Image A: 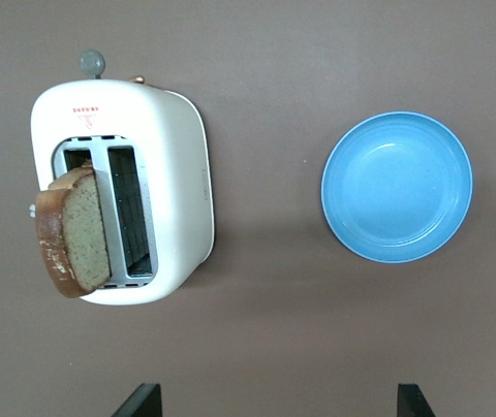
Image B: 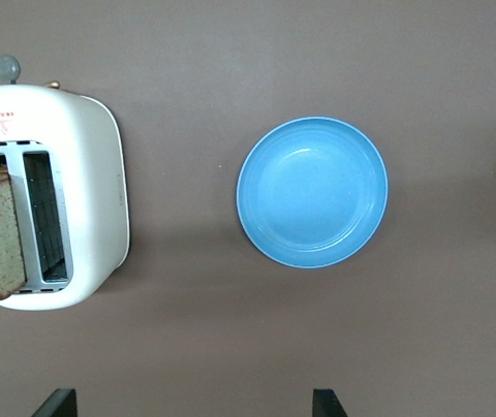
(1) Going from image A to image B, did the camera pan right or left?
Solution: right
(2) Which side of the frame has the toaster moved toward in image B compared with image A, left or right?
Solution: left
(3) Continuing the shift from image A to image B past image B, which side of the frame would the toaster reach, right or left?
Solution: left
